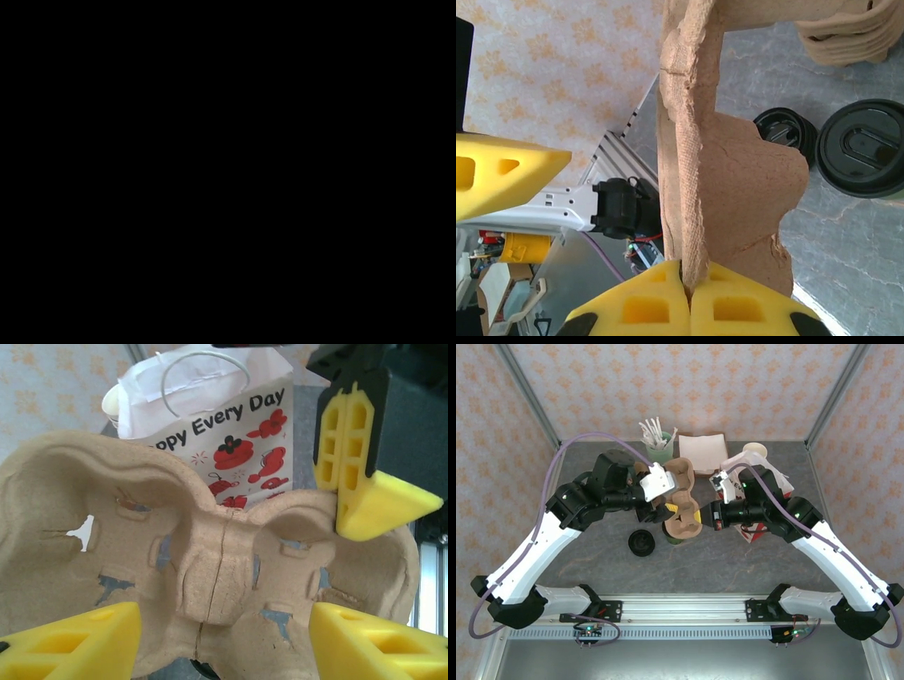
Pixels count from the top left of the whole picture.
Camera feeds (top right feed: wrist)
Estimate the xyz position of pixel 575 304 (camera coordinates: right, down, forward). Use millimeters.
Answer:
(-234, 307, 717)

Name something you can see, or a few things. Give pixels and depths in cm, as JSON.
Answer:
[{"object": "takeout coffee", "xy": [868, 148], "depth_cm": 25.6}, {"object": "carrier", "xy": [720, 178], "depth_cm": 8.6}]

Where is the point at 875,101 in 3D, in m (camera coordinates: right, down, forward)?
(0.173, -0.059, 0.267)

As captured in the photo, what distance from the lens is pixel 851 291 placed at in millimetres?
343

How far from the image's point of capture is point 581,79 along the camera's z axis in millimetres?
698

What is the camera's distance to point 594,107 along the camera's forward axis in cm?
74.9

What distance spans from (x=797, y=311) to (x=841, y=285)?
0.348 meters

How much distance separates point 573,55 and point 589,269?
46.9cm

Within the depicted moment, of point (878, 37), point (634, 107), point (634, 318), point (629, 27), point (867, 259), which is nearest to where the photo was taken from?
point (634, 318)

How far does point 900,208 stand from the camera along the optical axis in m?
0.328

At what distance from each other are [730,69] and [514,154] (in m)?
0.503

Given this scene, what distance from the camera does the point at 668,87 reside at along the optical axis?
0.080m

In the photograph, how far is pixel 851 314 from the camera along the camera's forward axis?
13.32 inches

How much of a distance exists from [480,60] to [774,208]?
0.659 meters

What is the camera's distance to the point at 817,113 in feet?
1.372

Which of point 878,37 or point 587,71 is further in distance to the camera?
point 587,71

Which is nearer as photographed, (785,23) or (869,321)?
(869,321)

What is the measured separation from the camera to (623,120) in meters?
0.808
